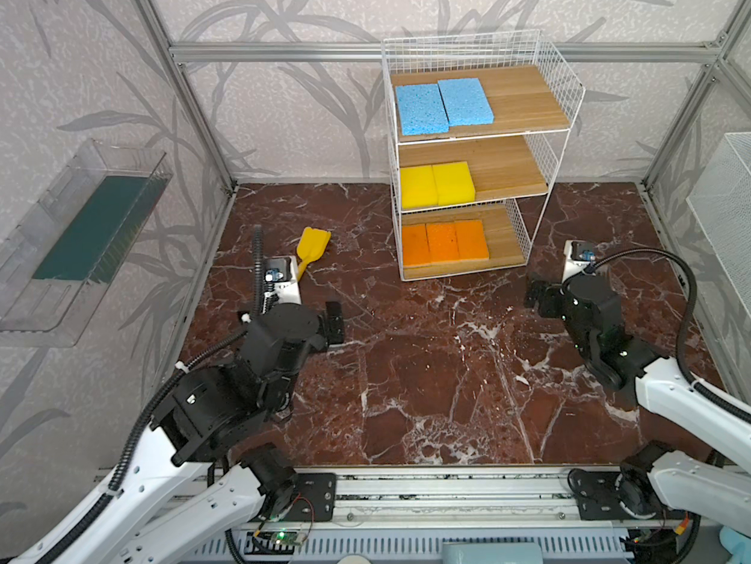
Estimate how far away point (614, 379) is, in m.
0.60
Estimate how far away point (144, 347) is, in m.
0.92
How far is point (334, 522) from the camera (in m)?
0.73
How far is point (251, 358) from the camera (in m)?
0.47
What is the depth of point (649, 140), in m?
1.20
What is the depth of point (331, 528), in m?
0.73
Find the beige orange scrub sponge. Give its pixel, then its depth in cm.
(422, 243), 106.8 cm
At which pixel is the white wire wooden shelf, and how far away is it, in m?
(480, 123), 0.744 m
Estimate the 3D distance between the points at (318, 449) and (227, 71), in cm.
83.0
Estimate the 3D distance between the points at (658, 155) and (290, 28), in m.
0.99
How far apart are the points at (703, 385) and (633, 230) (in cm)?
66.1
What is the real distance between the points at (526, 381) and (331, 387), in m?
0.39
